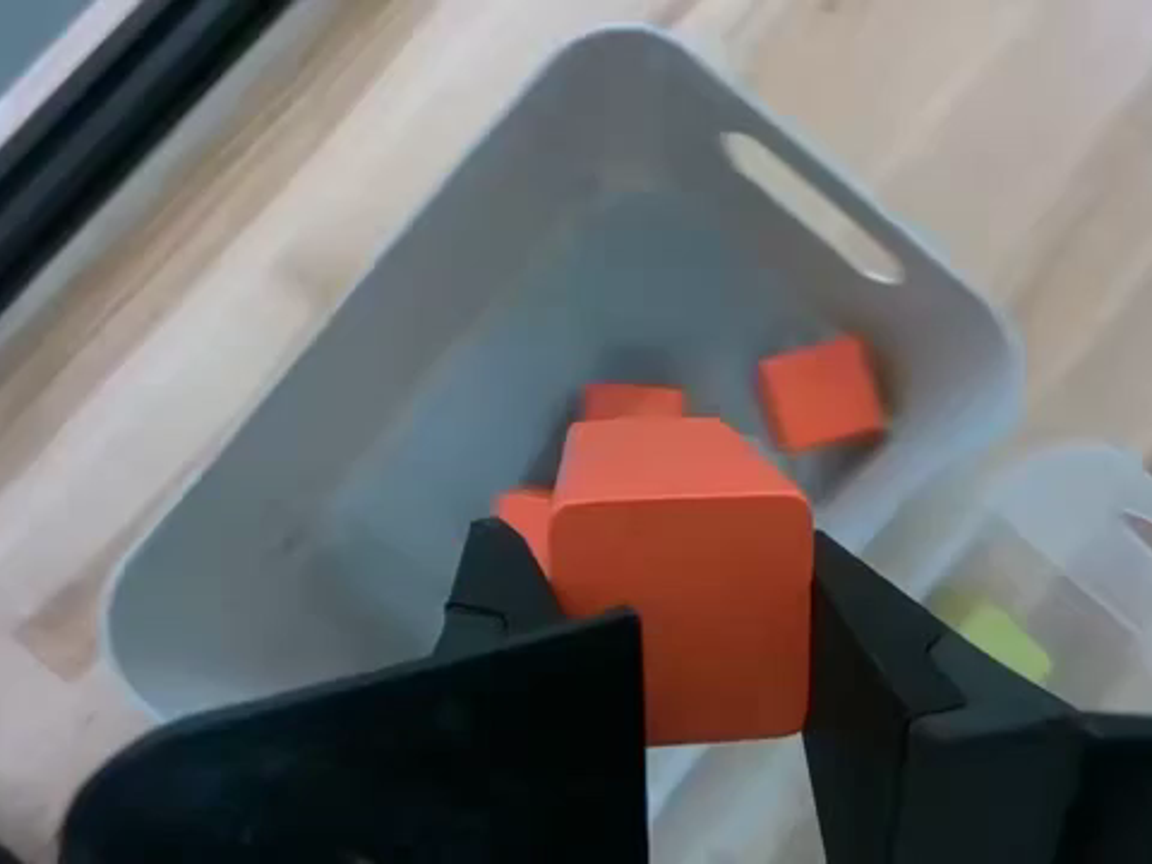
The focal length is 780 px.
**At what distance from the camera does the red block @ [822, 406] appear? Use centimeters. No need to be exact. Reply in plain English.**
The z-distance from the camera to the red block @ [822, 406] is 23 cm.

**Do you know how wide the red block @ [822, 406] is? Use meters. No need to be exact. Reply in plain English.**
From the image, the width of the red block @ [822, 406] is estimated at 0.03 m.

